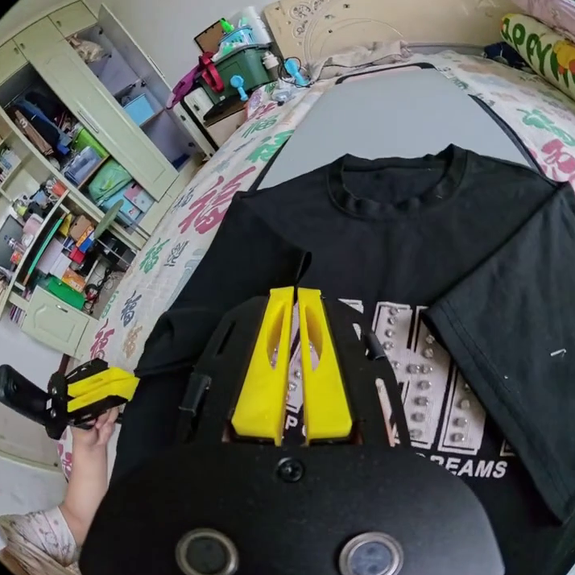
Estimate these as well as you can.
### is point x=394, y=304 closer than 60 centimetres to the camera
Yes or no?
yes

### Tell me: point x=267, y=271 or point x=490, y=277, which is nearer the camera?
point x=490, y=277

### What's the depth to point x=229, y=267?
41.3 centimetres

